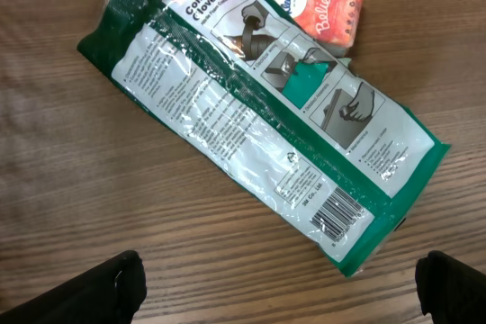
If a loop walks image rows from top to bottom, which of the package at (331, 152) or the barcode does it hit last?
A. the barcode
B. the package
A. the barcode
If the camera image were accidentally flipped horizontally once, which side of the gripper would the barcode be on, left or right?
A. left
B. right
A. left
